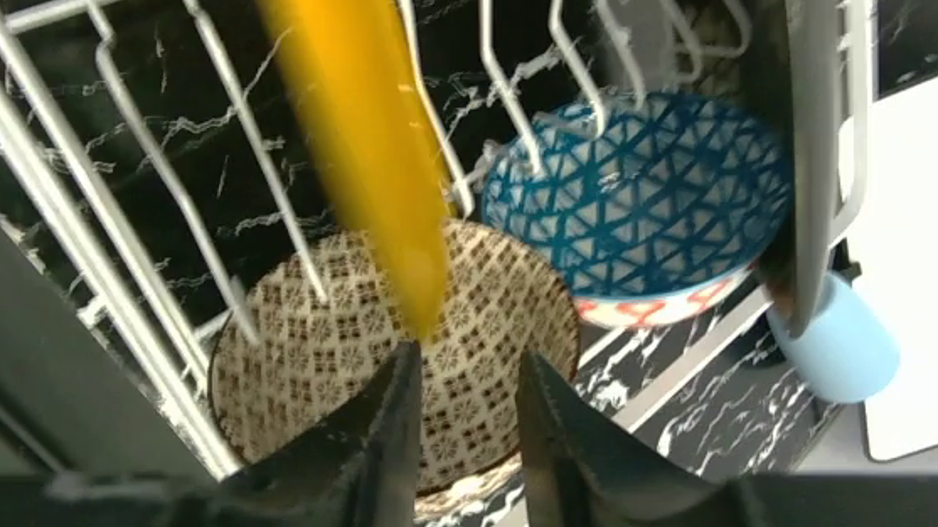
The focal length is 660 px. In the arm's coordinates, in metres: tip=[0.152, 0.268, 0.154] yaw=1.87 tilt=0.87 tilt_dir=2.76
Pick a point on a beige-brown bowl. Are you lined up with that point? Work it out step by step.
Beige-brown bowl: at (509, 307)
Going straight down, the gripper lands at: (288, 275)
Gap right in the image ≈ 0.059 m
Gap up in the image ≈ -0.011 m
Image right, in the arm's axes = (cos(yaw), sin(yaw)) = (cos(1.87), sin(1.87)) = (-0.295, 0.956)
Image up, in the arm's axes = (-sin(yaw), cos(yaw)) = (-0.956, -0.295)
Move = gap right · image right + gap up · image up = 0.059 · (-0.295, 0.956) + (-0.011) · (-0.956, -0.295) = (-0.007, 0.060) m
Target = tip + move = (0.152, 0.268) + (-0.007, 0.060) = (0.145, 0.328) m
Length of the move = √((-0.007)² + 0.060²) = 0.060 m
Lined up (within 0.02 m)? 0.060 ≥ 0.02, so no
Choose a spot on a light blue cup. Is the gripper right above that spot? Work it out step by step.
Light blue cup: at (846, 354)
Going straight down, the gripper lands at: (288, 275)
Gap right in the image ≈ 0.408 m
Gap up in the image ≈ -0.117 m
Image right, in the arm's axes = (cos(yaw), sin(yaw)) = (cos(1.87), sin(1.87)) = (-0.295, 0.956)
Image up, in the arm's axes = (-sin(yaw), cos(yaw)) = (-0.956, -0.295)
Move = gap right · image right + gap up · image up = 0.408 · (-0.295, 0.956) + (-0.117) · (-0.956, -0.295) = (-0.009, 0.425) m
Target = tip + move = (0.152, 0.268) + (-0.009, 0.425) = (0.143, 0.693) m
Length of the move = √((-0.009)² + 0.425²) = 0.425 m
Lined up (within 0.02 m)? 0.425 ≥ 0.02, so no
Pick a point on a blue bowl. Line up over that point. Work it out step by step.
Blue bowl: at (650, 214)
Going straight down, the gripper lands at: (288, 275)
Gap right in the image ≈ 0.157 m
Gap up in the image ≈ 0.011 m
Image right, in the arm's axes = (cos(yaw), sin(yaw)) = (cos(1.87), sin(1.87)) = (-0.295, 0.956)
Image up, in the arm's axes = (-sin(yaw), cos(yaw)) = (-0.956, -0.295)
Move = gap right · image right + gap up · image up = 0.157 · (-0.295, 0.956) + 0.011 · (-0.956, -0.295) = (-0.057, 0.147) m
Target = tip + move = (0.152, 0.268) + (-0.057, 0.147) = (0.095, 0.415) m
Length of the move = √((-0.057)² + 0.147²) = 0.158 m
Lined up before moving (within 0.02 m)? 0.158 ≥ 0.02, so no
